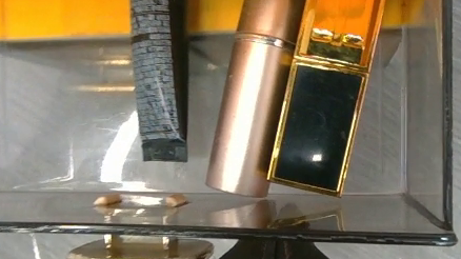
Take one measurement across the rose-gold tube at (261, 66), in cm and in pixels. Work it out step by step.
True size ≈ 1.8 cm
Edges: (230, 60), (287, 71)
Apparent size = √((287 − 230)² + (71 − 60)²) = 58 px
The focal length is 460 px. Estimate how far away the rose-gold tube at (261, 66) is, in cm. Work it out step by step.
Distance from the camera = focal length × true size / apparent size = 460 × 1.8 / 58 = 14.3 cm
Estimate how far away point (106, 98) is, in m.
0.247
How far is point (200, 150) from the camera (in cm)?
23.4
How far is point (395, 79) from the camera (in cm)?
22.7
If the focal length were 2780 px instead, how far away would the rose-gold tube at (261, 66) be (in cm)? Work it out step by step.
Distance from the camera = focal length × true size / apparent size = 2780 × 1.8 / 58 = 86.3 cm
